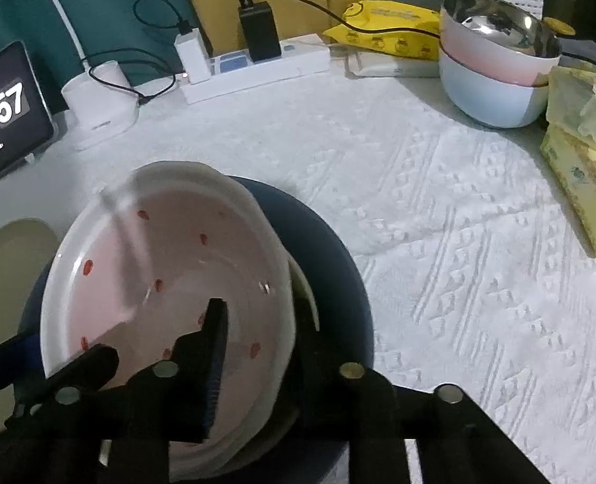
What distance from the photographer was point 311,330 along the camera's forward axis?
9.5 centimetres

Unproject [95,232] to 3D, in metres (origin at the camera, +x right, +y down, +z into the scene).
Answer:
(-0.092, -0.003, 0.129)

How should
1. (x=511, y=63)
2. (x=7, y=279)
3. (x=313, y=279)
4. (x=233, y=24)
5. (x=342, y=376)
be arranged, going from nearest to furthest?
(x=342, y=376) → (x=313, y=279) → (x=511, y=63) → (x=7, y=279) → (x=233, y=24)

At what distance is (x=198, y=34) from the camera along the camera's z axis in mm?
304

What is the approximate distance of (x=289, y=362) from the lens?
3.46 inches

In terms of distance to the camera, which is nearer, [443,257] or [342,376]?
[342,376]

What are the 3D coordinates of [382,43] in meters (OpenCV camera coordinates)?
(0.102, -0.220, 0.312)

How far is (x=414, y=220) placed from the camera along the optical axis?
224 mm

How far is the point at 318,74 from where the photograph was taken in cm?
35.3

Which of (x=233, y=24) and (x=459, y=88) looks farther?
(x=233, y=24)

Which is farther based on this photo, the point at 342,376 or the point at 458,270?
the point at 458,270

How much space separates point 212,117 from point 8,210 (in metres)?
0.296

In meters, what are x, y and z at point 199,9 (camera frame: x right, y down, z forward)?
(-0.115, -0.289, 0.318)

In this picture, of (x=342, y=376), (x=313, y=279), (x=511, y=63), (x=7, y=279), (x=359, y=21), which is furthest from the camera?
(x=359, y=21)

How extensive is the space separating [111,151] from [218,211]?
290 millimetres

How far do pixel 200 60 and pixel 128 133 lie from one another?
5.00 inches

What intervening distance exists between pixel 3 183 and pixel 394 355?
533 millimetres

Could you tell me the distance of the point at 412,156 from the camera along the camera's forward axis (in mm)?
259

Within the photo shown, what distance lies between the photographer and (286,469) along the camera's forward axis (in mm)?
85

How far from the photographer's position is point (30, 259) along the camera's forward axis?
220 millimetres

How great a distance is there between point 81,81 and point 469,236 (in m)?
0.463

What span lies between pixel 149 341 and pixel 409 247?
169mm

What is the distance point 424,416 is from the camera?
7.0cm
